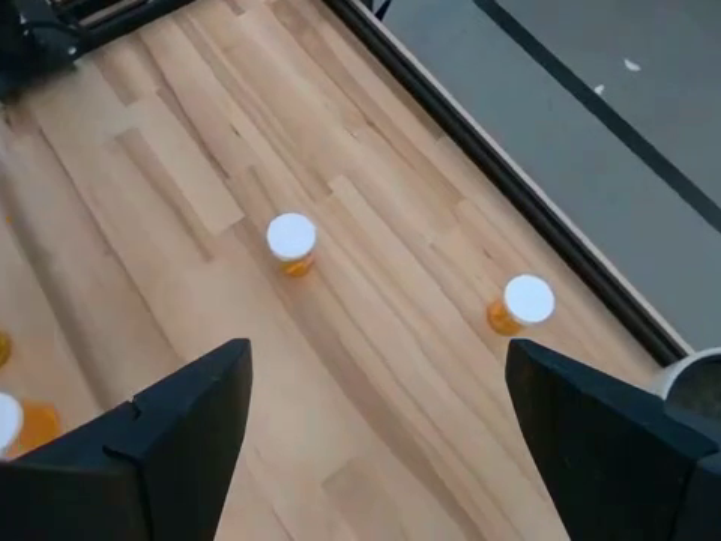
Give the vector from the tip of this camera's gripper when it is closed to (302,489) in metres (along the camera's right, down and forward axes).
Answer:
(-0.059, 0.179, 0.328)

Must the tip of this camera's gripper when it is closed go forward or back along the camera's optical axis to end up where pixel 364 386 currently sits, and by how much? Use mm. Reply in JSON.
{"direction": "forward", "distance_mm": 365}

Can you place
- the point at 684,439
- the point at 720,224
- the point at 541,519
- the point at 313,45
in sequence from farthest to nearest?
the point at 720,224 > the point at 313,45 > the point at 541,519 > the point at 684,439

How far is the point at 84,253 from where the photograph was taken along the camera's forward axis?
0.502 metres

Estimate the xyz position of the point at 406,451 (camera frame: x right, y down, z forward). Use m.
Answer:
(0.042, 0.169, 0.456)

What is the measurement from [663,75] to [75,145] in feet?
6.288

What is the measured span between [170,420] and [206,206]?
495 mm

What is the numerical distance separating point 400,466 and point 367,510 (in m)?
0.048

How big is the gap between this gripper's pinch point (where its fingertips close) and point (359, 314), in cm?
39.1

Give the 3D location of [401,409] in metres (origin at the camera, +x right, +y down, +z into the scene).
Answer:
(0.039, 0.133, 0.469)

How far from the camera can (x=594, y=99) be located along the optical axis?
5.552 ft

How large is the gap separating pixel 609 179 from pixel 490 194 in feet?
4.016

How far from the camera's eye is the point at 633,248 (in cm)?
149.9

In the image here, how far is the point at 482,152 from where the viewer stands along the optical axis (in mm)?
564

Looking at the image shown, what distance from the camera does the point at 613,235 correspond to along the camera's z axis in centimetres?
151.1

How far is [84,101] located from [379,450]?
52.3cm

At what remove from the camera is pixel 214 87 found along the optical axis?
58.8cm

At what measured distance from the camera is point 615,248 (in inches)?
58.86

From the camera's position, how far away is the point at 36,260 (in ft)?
1.627

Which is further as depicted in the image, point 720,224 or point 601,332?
point 720,224

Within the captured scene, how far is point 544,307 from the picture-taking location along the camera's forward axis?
0.445 m

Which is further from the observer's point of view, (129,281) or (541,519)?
(129,281)

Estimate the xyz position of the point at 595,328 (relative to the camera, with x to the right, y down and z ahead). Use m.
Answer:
(0.243, 0.060, 0.513)

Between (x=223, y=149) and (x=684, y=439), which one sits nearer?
(x=684, y=439)

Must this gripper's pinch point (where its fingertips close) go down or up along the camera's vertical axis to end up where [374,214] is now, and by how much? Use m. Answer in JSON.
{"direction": "up", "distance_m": 0.081}

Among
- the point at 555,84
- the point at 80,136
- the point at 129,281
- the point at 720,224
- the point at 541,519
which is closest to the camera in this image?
the point at 541,519

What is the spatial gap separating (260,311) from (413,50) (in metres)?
1.509
